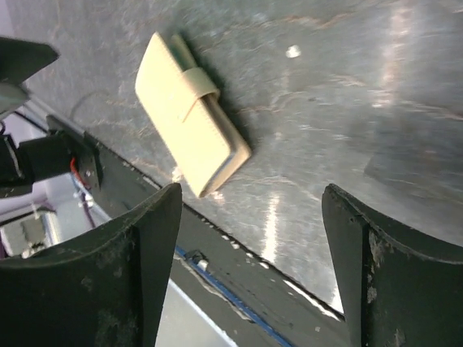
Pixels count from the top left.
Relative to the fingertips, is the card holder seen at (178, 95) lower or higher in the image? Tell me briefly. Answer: The card holder seen at (178, 95) is higher in the image.
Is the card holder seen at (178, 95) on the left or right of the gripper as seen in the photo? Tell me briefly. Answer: Compared with the jaws, the card holder seen at (178, 95) is off to the left.
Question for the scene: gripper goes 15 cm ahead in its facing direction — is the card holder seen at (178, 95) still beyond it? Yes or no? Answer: no
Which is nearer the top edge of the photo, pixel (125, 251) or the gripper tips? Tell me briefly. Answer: The gripper tips are closer to the top edge than pixel (125, 251).
